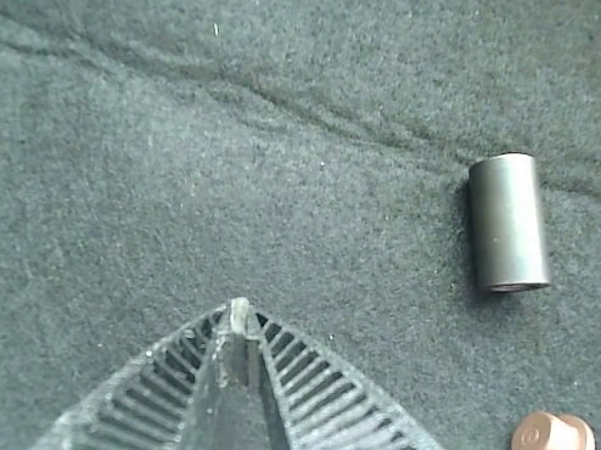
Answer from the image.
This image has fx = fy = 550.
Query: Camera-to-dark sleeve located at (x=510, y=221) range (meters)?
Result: 0.134 m
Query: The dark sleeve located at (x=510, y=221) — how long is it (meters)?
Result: 0.033 m
